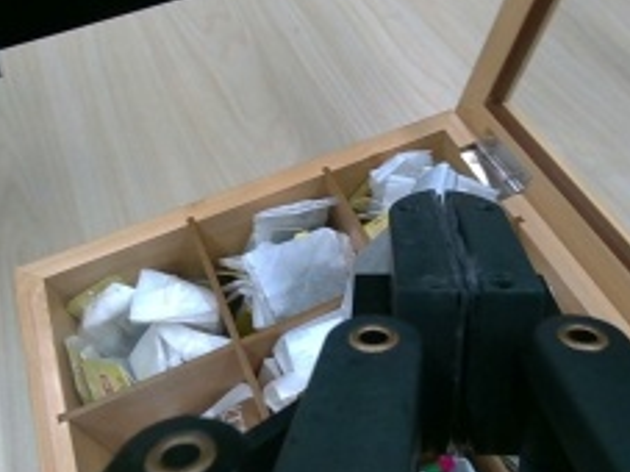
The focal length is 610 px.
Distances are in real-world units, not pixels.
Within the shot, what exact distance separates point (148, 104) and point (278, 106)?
3.81 inches

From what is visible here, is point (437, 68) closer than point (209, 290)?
No

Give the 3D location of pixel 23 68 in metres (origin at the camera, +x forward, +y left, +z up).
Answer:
(0.491, 0.225, 0.132)

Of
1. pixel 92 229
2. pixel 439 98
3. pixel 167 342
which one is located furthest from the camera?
pixel 439 98

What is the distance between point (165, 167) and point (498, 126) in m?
0.228

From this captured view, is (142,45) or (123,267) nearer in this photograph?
(123,267)

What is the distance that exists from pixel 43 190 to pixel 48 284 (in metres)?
0.151

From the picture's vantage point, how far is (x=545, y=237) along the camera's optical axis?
26.9 cm

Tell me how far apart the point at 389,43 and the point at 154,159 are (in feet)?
0.667

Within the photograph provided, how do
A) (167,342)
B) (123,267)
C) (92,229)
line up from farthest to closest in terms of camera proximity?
(92,229), (123,267), (167,342)

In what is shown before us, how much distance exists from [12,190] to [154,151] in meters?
0.092

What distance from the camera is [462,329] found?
0.079m

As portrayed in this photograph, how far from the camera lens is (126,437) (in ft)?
0.902

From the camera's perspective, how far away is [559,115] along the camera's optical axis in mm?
308

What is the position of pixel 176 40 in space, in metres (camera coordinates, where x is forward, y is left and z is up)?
(0.497, 0.111, 0.159)

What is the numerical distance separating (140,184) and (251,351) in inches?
7.58

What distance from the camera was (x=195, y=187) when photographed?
40.5cm

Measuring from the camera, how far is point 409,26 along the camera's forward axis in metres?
0.483

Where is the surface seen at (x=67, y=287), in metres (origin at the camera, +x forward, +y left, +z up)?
(0.293, 0.112, -0.023)

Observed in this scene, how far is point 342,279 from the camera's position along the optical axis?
288mm

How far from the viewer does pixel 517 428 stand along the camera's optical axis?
0.077 metres

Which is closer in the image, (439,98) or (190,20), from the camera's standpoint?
(439,98)

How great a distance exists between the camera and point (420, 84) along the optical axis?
44.3 centimetres
